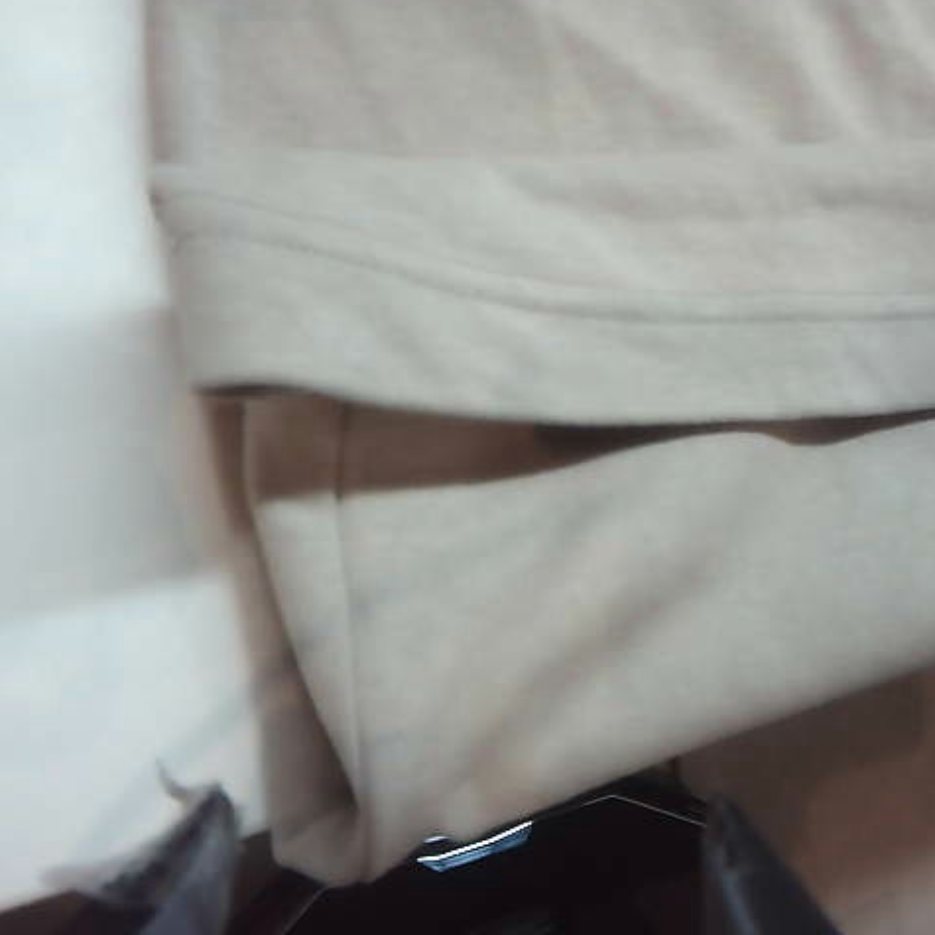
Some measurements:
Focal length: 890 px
Q: Depth of the fabric at 497,235 from the viewer, in cm? Use a full sentence.
A: The camera sees the fabric at 497,235 at a depth of 16.4 cm.
Q: Are the gripper and the fabric at 497,235 aligned to within 1.9 cm? Return a boolean.
A: false
